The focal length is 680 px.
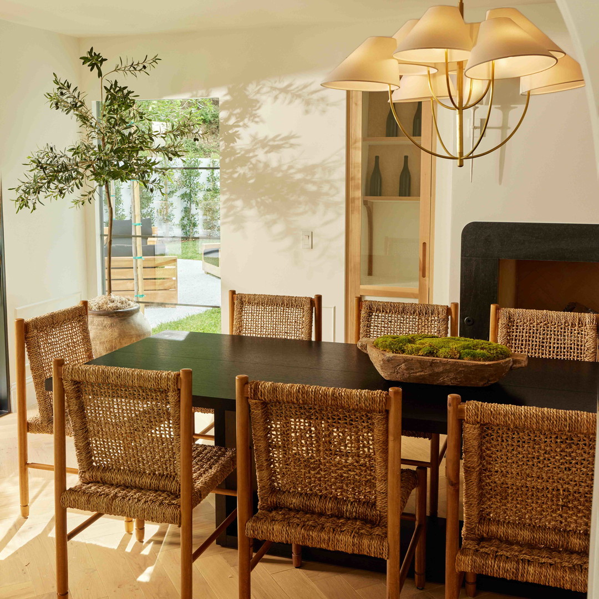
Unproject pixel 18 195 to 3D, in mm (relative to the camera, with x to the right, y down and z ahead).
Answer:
(-1869, -692, 4508)

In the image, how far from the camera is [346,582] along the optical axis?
2.60 m

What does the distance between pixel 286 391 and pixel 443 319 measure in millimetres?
1481

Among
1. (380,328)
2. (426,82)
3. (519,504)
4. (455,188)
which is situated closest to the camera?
(519,504)

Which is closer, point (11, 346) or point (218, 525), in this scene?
point (218, 525)

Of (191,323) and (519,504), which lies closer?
(519,504)

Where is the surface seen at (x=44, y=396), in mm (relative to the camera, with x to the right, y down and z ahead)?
(-1136, 431, 3014)

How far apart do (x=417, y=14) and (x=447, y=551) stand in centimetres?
344

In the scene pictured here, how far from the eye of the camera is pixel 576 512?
70.2 inches

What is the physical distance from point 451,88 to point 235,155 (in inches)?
76.1

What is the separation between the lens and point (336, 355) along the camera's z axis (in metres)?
2.95

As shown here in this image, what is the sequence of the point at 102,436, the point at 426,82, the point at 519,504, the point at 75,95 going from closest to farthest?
the point at 519,504 → the point at 102,436 → the point at 426,82 → the point at 75,95

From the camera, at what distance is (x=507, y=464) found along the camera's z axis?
180 centimetres

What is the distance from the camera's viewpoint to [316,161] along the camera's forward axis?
186 inches

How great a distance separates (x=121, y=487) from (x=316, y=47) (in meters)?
3.38

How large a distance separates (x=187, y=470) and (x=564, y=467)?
1.12 meters

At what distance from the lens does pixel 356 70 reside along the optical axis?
2.24m

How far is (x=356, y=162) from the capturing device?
4.67m

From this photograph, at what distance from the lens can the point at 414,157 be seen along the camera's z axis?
181 inches

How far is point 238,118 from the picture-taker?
16.0 feet

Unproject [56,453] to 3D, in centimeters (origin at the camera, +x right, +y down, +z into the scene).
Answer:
(-81, 51, 225)

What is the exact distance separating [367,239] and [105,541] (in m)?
2.69

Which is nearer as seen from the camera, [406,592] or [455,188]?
[406,592]
